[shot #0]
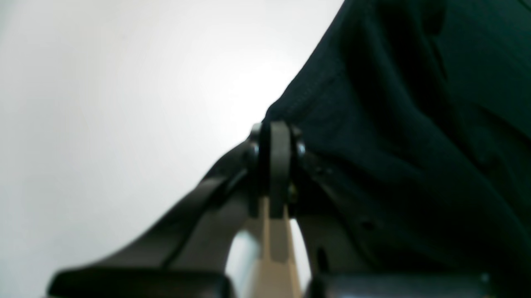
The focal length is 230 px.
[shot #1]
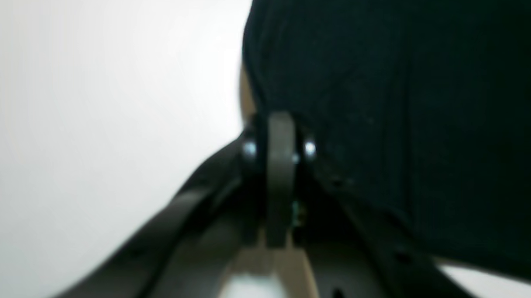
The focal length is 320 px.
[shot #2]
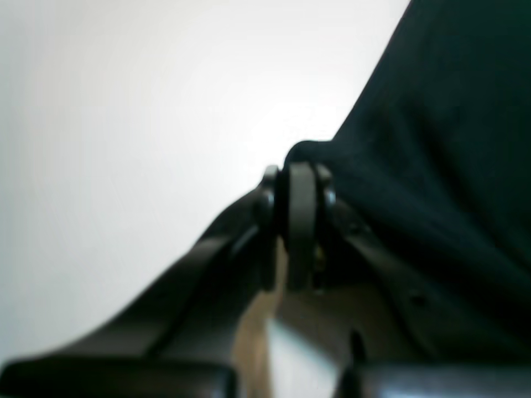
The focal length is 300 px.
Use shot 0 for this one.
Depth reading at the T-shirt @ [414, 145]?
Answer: Estimated at 15.5 cm.
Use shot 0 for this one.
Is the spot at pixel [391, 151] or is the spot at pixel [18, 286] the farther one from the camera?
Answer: The spot at pixel [391, 151], I'd say.
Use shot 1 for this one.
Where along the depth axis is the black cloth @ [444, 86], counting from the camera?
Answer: About 15.3 cm.
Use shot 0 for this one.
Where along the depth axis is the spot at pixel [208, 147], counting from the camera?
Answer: Somewhere near 13.4 cm.
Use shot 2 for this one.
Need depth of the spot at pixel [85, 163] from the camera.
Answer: Maybe 17.2 cm.
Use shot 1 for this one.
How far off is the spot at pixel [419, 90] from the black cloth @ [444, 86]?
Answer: ~1.3 cm
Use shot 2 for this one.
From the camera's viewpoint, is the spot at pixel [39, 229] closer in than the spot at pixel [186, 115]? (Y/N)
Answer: Y
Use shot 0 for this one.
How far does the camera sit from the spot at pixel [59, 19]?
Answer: The camera is 13.8 cm from the spot at pixel [59, 19].
